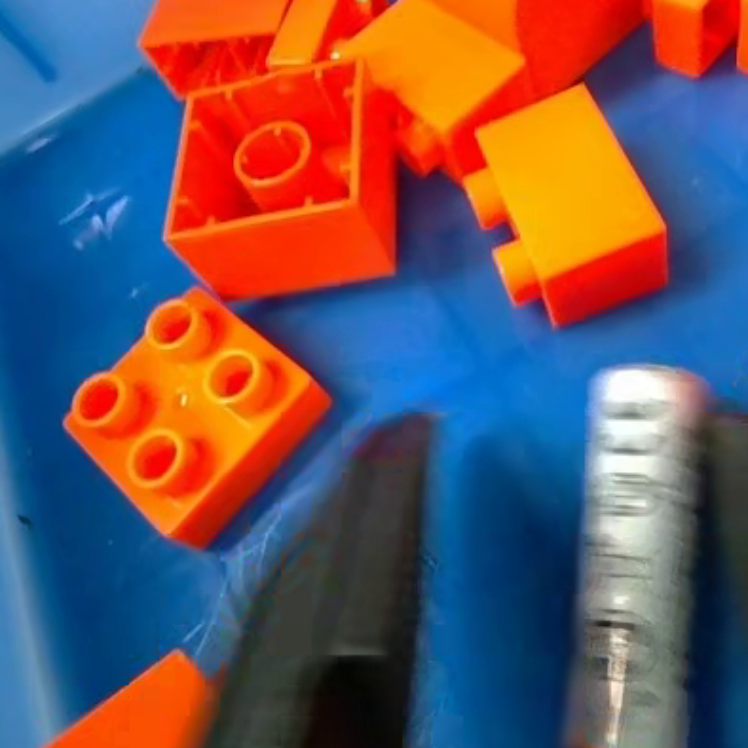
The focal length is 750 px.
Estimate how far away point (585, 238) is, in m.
0.106
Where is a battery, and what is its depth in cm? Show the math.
Pixel: (633, 562)
Edge pixels: (579, 565), (694, 572)
Apparent span = sqrt((694 - 579)**2 + (572 - 565)**2) = 115 px
Real span ~ 1.4 cm
Distance = focal length * real span / apparent span = 750 * 1.4 / 115 = 9.1 cm
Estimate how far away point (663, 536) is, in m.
0.092
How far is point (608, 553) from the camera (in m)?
0.092
